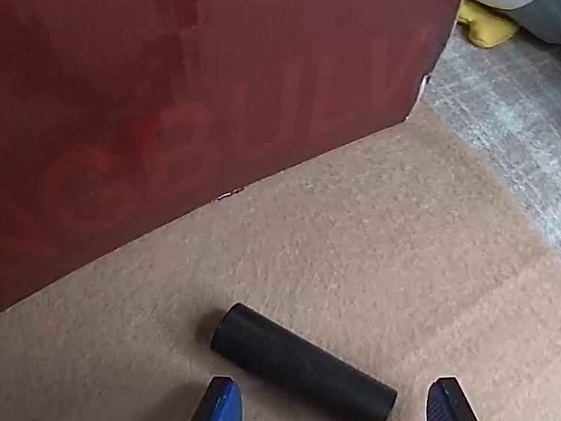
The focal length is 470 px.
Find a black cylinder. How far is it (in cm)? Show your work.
Location: (248, 338)
Edges: (219, 324), (387, 418)
Span in the image = √((387 - 219)² + (418 - 324)²) = 193 px
True span ≈ 5.2 cm
Depth = focal length × true span / span in the image = 470 × 5.2 / 193 = 12.7 cm
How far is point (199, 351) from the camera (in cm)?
13.3
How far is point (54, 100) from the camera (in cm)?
7.8
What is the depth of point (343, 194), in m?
0.161
